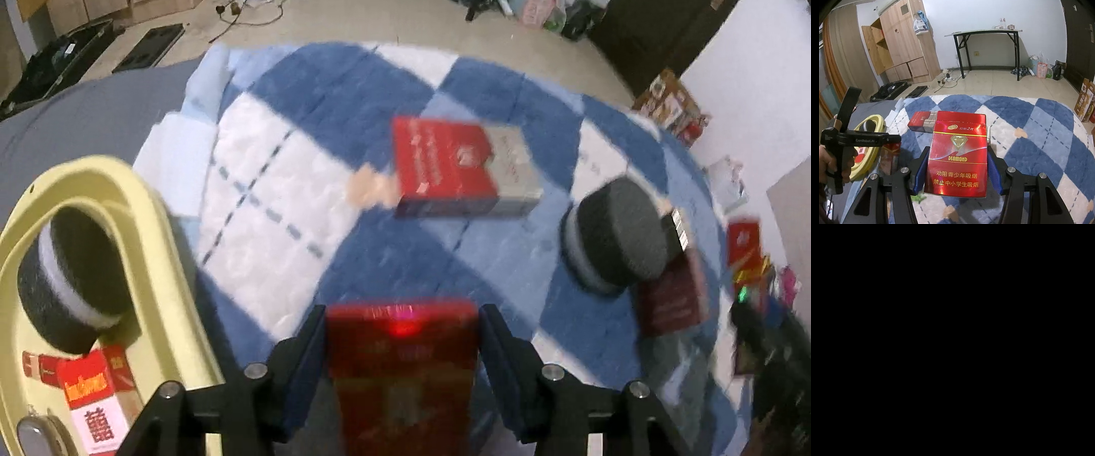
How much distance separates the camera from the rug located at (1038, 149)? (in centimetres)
17.3 cm

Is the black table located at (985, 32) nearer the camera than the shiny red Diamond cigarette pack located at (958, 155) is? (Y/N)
N

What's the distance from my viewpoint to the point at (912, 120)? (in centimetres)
30.0 cm

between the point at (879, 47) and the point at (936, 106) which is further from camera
the point at (879, 47)

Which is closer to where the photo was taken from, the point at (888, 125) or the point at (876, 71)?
the point at (888, 125)

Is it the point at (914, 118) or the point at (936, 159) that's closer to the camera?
the point at (936, 159)

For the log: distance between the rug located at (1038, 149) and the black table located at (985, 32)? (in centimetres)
144.2 cm

